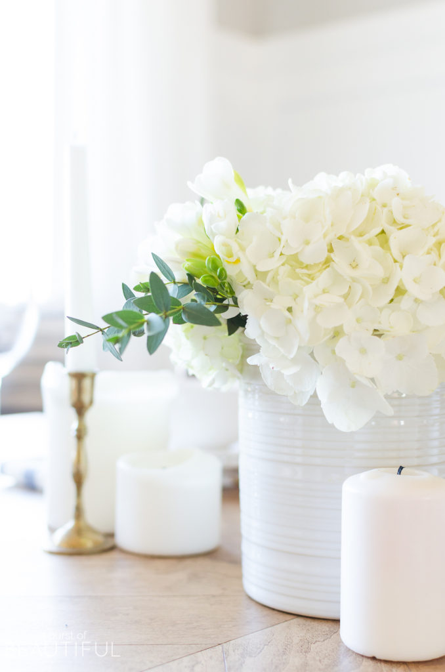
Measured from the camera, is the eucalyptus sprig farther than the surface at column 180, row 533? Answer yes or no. no
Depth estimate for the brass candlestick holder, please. 96.6 cm from the camera.
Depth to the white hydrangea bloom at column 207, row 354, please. Its depth is about 83.0 cm.
